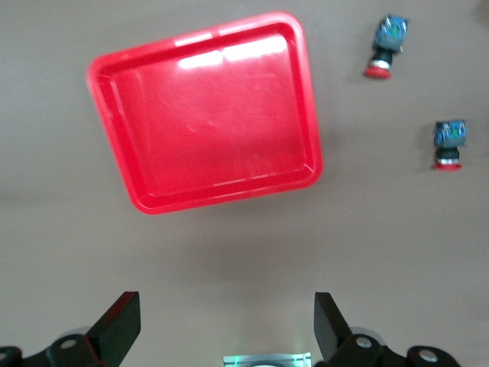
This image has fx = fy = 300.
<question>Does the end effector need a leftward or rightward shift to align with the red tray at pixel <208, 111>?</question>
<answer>left</answer>
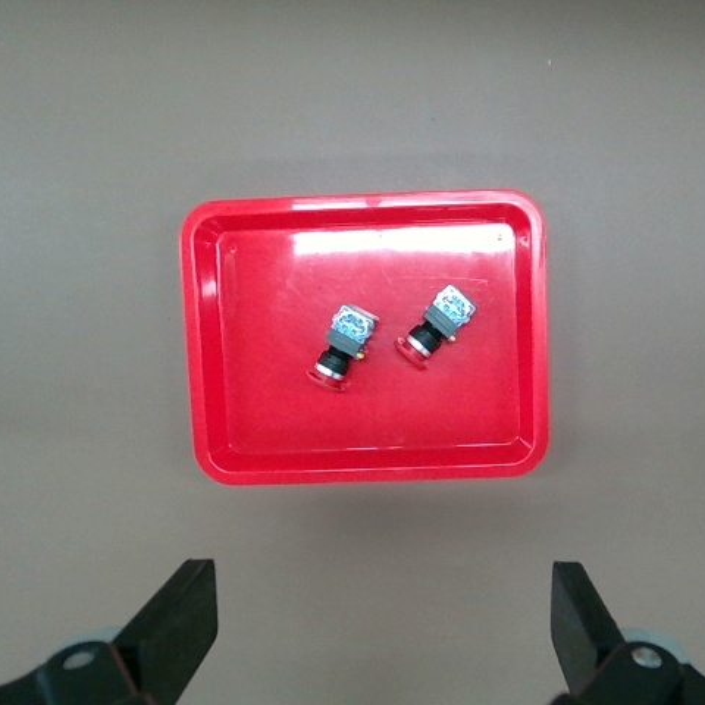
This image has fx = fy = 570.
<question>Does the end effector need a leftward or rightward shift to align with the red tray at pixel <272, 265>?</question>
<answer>left</answer>
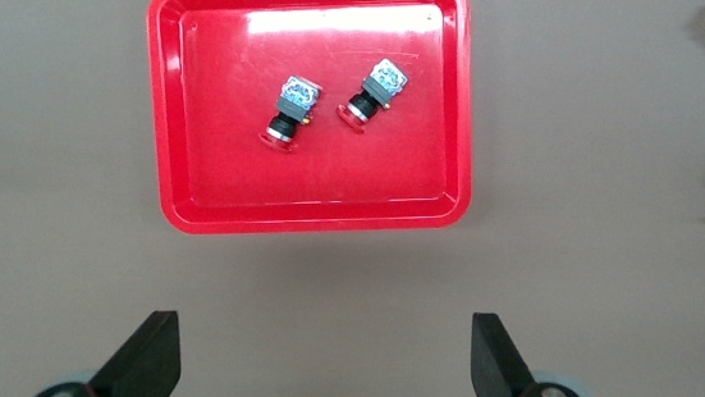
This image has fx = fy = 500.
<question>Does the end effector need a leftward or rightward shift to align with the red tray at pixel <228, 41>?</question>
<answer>left</answer>
